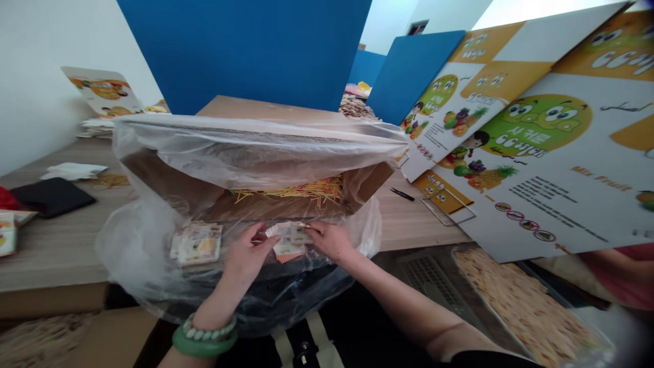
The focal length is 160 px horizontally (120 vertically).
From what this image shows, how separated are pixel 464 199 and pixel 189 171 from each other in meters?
0.734

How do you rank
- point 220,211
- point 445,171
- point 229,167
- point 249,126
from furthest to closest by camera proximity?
1. point 445,171
2. point 220,211
3. point 249,126
4. point 229,167

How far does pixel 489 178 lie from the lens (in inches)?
18.91

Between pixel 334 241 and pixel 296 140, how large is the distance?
24.8 centimetres

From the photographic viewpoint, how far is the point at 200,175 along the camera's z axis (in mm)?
177

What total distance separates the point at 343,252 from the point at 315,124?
29.9 centimetres

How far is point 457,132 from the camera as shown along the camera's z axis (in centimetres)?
53.1

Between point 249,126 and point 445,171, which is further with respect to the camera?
point 445,171

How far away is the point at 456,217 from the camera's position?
0.575 m

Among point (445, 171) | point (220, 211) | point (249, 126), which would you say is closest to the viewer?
point (249, 126)

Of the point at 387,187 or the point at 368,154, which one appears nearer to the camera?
the point at 368,154

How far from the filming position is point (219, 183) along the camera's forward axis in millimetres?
186

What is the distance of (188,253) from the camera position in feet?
1.079

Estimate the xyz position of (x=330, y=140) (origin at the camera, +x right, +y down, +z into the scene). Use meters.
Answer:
(0.013, -0.086, 0.237)

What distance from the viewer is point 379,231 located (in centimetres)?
41.6

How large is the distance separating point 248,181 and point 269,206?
25.8cm

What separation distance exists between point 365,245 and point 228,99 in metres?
0.632

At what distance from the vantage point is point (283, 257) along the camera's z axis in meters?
0.359

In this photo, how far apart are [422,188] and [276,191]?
1.982 feet

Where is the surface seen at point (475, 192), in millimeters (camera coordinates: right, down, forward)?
(497, 37, 516)

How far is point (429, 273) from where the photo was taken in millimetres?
842

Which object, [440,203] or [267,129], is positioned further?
[440,203]

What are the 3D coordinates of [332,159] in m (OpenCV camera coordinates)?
(0.014, -0.043, 0.210)
